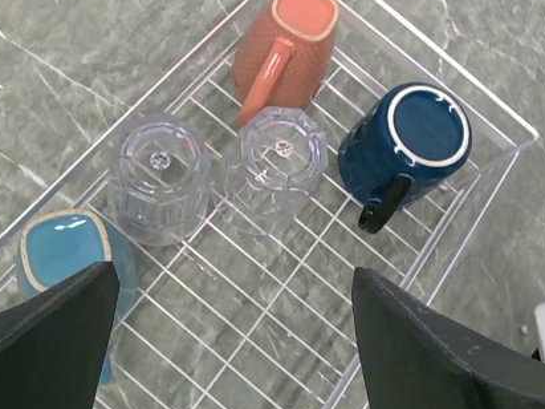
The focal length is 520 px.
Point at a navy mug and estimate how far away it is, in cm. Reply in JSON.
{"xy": [410, 142], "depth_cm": 39.9}
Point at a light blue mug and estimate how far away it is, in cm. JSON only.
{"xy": [62, 242], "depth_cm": 30.5}
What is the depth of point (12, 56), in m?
0.49
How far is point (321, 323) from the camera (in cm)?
47.9
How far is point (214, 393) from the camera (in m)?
0.44
